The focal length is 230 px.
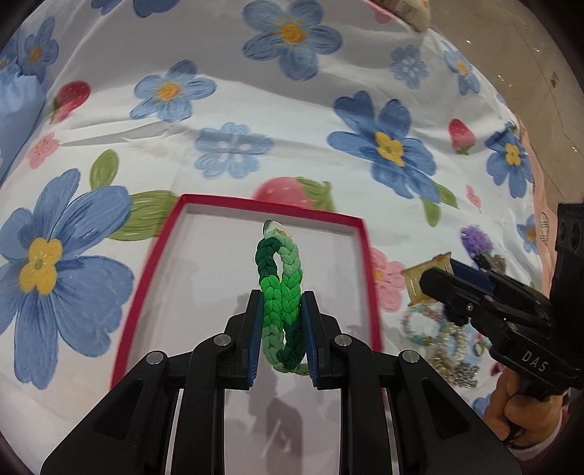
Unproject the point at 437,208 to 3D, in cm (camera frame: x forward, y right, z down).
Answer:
(33.8, 28.6, -5.7)

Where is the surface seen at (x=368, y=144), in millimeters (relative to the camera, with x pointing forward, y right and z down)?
(385, 167, -186)

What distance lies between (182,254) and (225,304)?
0.229 ft

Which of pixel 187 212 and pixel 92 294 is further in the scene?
pixel 187 212

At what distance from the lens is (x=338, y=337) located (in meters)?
0.081

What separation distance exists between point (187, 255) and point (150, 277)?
0.149 feet

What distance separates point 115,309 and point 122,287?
0.079 ft

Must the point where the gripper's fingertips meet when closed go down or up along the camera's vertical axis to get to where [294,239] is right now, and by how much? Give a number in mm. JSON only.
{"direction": "up", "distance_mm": 36}

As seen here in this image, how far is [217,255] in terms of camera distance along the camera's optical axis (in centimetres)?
22.5

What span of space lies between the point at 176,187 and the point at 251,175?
0.100 m

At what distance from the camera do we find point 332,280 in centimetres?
23.0

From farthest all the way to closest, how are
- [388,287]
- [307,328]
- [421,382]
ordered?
[388,287] > [307,328] > [421,382]

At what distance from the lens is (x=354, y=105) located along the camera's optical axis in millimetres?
375

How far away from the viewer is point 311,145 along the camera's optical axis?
327 mm

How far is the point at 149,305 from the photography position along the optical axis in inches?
6.84

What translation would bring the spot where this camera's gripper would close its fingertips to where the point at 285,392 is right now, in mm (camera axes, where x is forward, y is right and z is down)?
(27, 3, 92)

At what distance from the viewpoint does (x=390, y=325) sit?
209 millimetres

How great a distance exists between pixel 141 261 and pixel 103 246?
52mm

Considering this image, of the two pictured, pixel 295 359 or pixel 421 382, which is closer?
pixel 421 382

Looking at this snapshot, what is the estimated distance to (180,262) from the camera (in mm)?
211

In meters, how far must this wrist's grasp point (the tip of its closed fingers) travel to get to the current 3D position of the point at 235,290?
0.089

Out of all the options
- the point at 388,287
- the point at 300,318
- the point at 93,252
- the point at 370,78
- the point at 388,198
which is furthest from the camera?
the point at 370,78

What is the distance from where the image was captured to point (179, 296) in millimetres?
190

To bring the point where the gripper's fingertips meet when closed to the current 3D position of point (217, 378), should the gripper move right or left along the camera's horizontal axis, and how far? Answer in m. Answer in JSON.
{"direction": "left", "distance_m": 0.021}

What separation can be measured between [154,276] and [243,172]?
0.179 metres

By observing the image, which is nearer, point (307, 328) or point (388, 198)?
point (307, 328)

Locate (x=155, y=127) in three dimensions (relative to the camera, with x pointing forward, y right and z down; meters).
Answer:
(0.272, -0.191, -0.170)
